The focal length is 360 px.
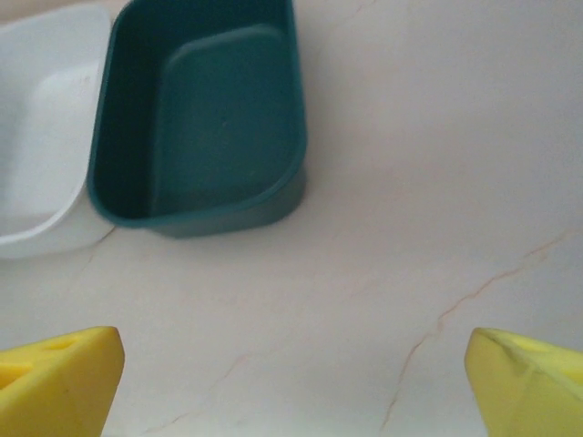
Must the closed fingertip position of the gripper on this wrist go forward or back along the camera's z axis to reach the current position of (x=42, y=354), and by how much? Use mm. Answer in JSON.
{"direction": "back", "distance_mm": 20}

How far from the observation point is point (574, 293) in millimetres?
221

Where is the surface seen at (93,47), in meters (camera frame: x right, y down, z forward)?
(-0.208, -0.181, 0.376)

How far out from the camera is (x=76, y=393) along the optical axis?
0.076m

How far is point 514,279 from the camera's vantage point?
0.758 feet

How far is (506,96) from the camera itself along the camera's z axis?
0.917 feet

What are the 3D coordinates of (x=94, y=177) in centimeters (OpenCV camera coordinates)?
(-14.1, -3.0, 25.7)

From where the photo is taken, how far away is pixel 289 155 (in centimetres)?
29.9

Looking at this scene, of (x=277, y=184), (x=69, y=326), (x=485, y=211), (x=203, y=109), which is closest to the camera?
(x=277, y=184)

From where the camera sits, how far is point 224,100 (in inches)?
13.32

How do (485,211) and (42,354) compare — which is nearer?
(42,354)

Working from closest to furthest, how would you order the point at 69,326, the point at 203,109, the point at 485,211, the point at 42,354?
the point at 42,354 → the point at 485,211 → the point at 69,326 → the point at 203,109

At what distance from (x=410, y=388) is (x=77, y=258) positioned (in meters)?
0.287

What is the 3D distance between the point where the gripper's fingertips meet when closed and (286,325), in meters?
0.165

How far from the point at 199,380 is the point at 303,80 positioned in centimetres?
26.6

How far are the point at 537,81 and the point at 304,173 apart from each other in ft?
0.646

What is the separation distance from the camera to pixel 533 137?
0.862 ft

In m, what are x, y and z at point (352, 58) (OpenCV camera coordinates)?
(0.057, -0.147, 0.328)

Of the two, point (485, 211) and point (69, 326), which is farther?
point (69, 326)

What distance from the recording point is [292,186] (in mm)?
238

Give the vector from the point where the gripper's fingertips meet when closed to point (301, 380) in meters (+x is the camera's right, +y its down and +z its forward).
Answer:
(0.007, 0.074, 0.144)

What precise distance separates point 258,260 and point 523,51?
27.5 cm

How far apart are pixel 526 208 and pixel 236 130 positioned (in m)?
0.237

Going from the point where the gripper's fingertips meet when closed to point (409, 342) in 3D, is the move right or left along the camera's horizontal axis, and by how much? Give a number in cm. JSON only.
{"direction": "right", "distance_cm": 7.6}

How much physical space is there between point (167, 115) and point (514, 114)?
0.302 meters

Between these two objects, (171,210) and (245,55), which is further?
(245,55)

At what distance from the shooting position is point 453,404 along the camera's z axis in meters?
0.214
